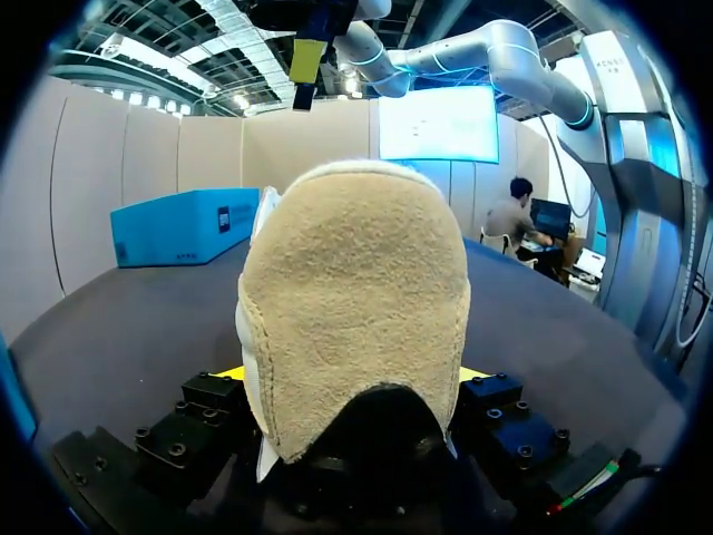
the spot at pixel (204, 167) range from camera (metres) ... 2.04
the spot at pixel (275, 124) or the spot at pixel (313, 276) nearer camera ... spot at pixel (313, 276)
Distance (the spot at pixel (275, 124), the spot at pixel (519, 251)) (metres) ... 2.82
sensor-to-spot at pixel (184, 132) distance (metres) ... 1.68
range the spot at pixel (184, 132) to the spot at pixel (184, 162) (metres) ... 0.35
